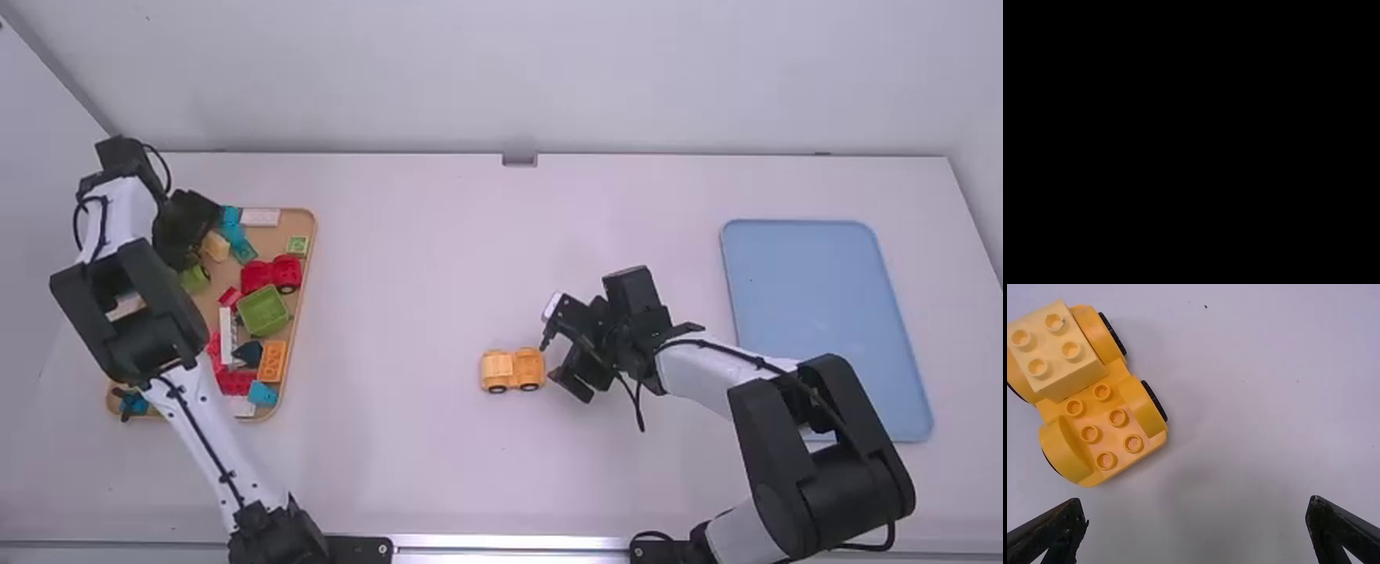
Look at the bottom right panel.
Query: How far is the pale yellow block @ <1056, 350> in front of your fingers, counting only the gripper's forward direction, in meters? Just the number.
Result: 0.039
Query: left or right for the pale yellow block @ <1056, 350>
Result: left
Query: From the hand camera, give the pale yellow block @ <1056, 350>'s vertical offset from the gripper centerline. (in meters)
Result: 0.059 up
